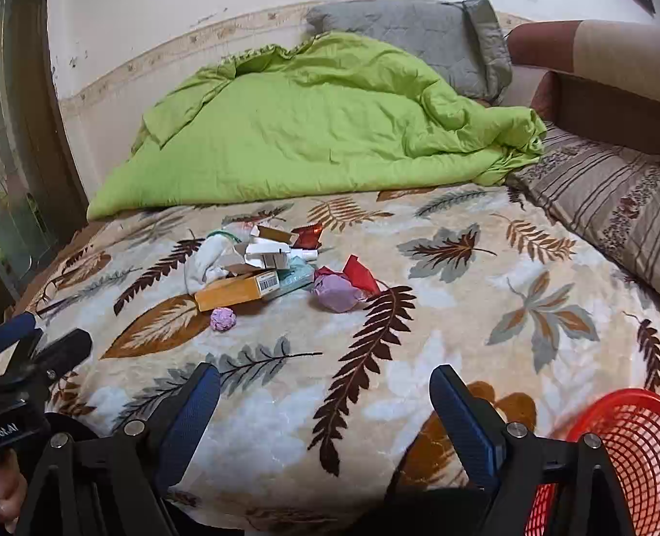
Prompt: Range to the point at (241, 374), in meters? Just the number.
Response: 0.27

Prompt: Range to the point at (147, 126), in meters? Just the number.
Response: 0.72

Prompt: Range to the point at (436, 290), in meters? Just the number.
Response: 0.35

Prompt: Range to the point at (231, 101), in meters? Just the number.
Response: 0.71

